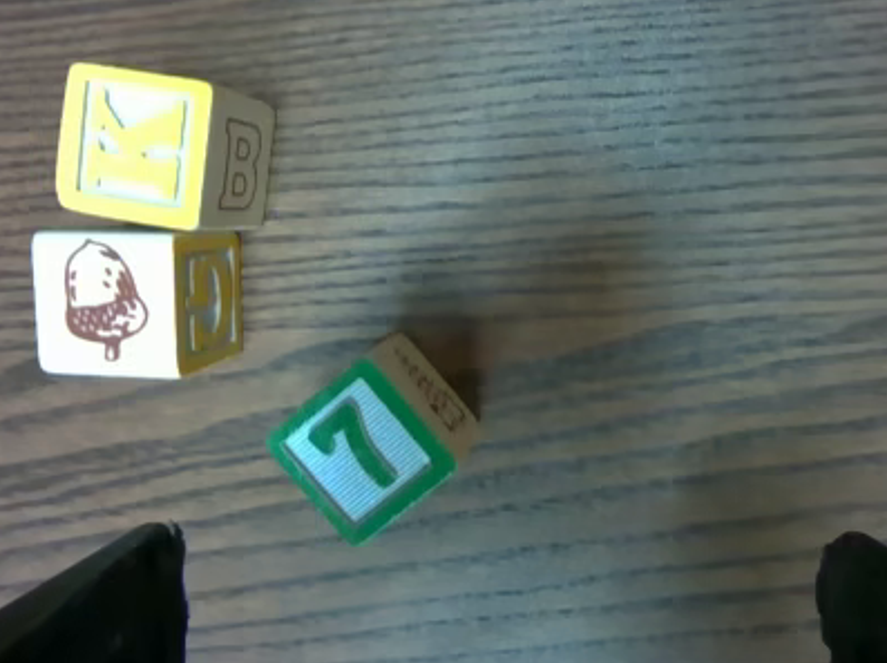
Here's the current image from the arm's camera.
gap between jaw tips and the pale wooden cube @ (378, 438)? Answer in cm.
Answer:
Around 5.7 cm
